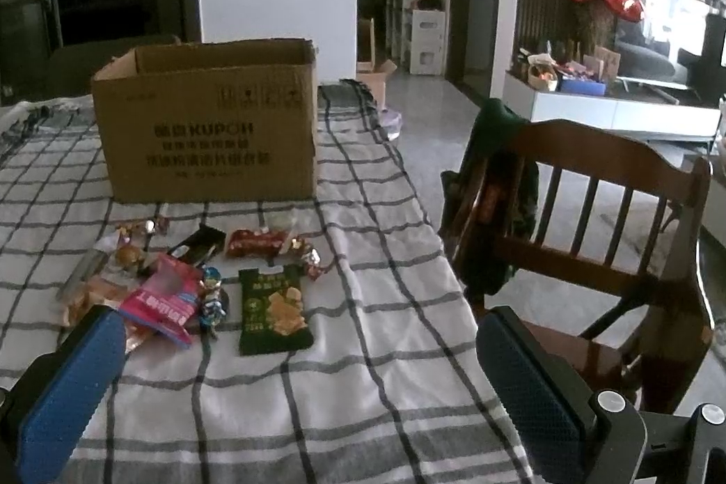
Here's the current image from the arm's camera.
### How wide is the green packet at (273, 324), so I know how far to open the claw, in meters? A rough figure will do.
0.05 meters.

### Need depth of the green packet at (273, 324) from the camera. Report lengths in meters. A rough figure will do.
0.30 meters.

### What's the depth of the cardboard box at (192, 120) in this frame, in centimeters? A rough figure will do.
42 centimeters.

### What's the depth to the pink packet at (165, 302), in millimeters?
296 millimeters.

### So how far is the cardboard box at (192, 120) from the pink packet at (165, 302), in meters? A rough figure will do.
0.19 meters.

